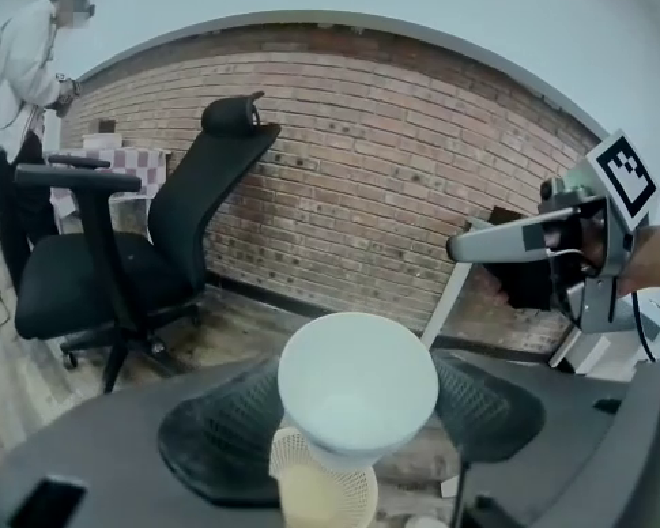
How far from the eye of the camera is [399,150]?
74.8 cm

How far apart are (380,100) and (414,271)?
78.4cm

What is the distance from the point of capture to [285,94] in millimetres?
750

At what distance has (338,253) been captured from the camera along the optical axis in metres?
0.982

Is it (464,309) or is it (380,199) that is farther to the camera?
(464,309)

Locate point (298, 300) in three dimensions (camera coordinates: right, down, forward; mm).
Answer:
(-174, 200, 1137)

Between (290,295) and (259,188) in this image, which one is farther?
(290,295)

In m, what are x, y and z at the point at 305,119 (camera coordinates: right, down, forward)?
(-0.120, -0.625, 0.778)

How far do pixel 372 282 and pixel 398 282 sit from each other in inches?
5.04

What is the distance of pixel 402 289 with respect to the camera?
983 mm

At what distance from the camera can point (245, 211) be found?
1.004 meters

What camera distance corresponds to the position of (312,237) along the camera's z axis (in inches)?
38.53

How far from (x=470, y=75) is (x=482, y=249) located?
99.3cm

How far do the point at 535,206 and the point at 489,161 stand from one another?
0.336 m

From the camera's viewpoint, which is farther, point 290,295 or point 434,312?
point 290,295

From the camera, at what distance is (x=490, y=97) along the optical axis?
1.828 ft

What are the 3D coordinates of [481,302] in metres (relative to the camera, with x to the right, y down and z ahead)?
(0.794, 0.218, 0.917)

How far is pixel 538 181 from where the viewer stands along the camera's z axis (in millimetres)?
628

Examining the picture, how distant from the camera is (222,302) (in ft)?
3.662

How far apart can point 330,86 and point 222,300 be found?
1.214m

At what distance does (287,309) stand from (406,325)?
668 mm
